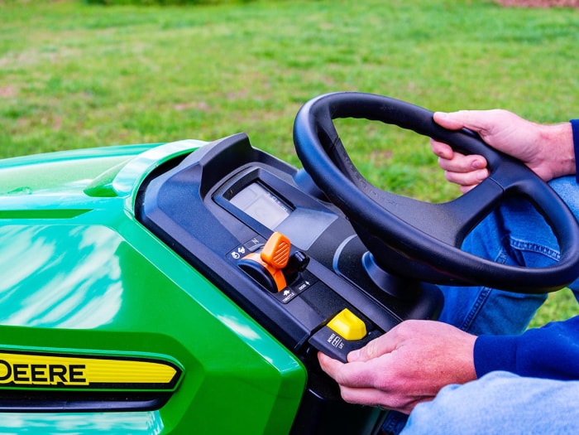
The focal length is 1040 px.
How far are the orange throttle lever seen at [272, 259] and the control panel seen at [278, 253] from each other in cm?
approx 1.1 cm
